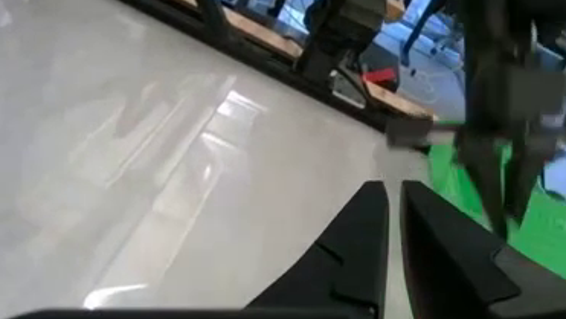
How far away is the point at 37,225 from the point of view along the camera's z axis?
34.8 cm

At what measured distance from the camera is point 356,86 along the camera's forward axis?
727 mm

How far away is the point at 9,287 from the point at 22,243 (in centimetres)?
3.4

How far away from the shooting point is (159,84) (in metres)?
0.56

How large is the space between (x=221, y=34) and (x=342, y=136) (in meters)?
0.22

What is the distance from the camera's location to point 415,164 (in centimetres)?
66.9

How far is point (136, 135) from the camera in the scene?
0.47m

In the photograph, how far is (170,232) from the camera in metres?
0.39

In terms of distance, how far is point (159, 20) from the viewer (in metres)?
0.70

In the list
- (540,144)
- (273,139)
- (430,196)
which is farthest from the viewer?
(273,139)

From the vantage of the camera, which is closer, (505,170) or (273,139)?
(505,170)

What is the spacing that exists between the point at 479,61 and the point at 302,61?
0.37 metres

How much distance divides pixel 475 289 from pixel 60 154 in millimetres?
401

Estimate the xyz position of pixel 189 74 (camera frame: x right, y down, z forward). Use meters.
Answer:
(-0.108, -0.103, 0.610)

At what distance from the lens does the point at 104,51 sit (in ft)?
1.87

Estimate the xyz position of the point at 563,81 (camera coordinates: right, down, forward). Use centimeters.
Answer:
(19.0, -5.2, 30.9)

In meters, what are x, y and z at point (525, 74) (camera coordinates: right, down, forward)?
(0.168, -0.059, 0.319)

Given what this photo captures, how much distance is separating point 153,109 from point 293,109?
197mm

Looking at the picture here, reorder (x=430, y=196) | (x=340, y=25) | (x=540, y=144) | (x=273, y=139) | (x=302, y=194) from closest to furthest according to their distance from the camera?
(x=430, y=196) < (x=540, y=144) < (x=302, y=194) < (x=273, y=139) < (x=340, y=25)

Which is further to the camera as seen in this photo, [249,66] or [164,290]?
[249,66]

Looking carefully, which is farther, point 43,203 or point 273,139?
point 273,139

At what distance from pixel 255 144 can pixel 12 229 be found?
0.25 metres

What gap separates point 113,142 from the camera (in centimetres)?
44.8
